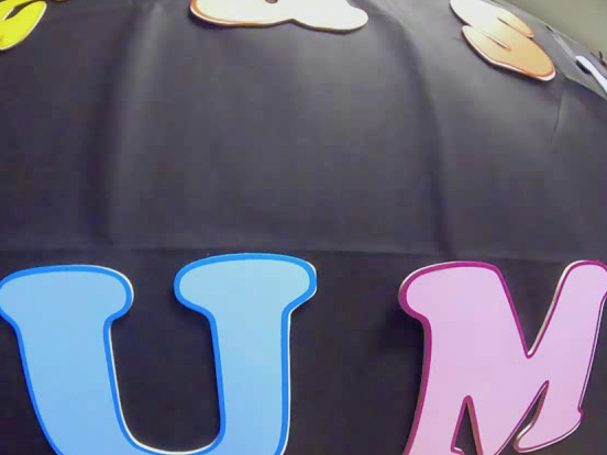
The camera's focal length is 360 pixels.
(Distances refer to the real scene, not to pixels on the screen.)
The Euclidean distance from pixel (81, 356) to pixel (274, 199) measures 0.26 m.
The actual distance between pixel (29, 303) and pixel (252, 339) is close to 0.24 m.
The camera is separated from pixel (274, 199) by 0.34 m.
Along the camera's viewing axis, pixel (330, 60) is 0.39 m out.
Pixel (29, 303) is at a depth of 0.27 m.
